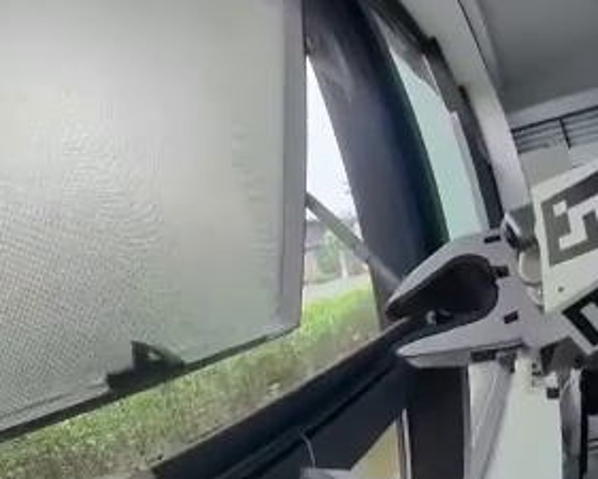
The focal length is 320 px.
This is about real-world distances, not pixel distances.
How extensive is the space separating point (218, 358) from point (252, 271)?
0.642ft

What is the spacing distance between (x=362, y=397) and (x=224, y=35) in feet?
2.125

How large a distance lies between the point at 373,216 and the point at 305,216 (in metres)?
0.149

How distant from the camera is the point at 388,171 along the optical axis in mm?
616

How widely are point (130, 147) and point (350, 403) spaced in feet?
1.484

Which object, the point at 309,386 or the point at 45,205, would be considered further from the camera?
the point at 45,205

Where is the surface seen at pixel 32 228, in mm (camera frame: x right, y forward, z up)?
(-331, 328, 31)

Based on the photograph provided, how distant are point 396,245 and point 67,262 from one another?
55.3 cm

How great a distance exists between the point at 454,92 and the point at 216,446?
2.607m

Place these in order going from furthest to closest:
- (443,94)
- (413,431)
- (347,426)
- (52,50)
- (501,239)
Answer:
1. (443,94)
2. (413,431)
3. (52,50)
4. (347,426)
5. (501,239)

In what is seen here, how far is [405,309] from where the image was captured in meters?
0.288

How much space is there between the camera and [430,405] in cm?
58.9

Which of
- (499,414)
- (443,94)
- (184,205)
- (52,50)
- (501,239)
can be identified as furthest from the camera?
(443,94)

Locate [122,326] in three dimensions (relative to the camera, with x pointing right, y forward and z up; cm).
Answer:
(-26.7, 42.6, -12.5)

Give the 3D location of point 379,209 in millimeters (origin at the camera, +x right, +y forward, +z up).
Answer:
(155, 639, 59)

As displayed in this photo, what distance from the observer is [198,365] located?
0.511 meters

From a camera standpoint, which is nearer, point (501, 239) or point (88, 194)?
point (501, 239)

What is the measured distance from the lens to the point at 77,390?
1.157 feet

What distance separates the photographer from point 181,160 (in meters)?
0.518

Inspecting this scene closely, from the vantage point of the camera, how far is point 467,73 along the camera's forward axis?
2.788 metres

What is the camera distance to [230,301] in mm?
612

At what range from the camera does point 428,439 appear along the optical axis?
59.0 centimetres
